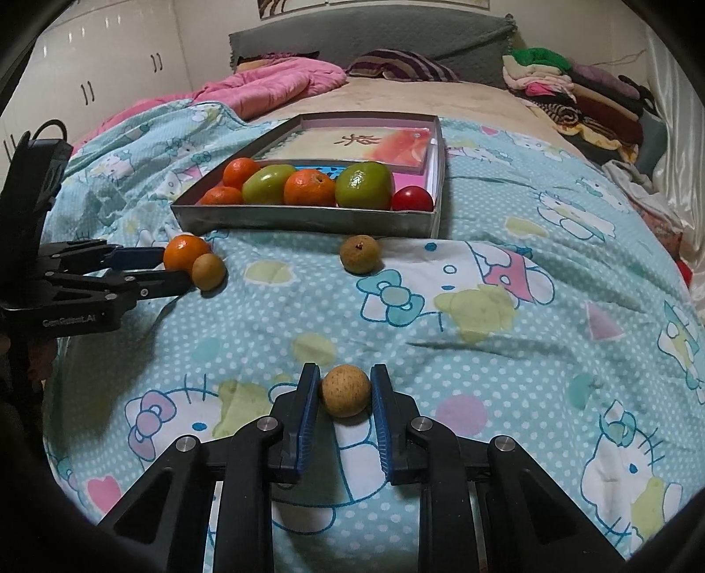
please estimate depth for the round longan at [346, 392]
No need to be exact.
The camera is 104mm from the round longan at [346, 392].
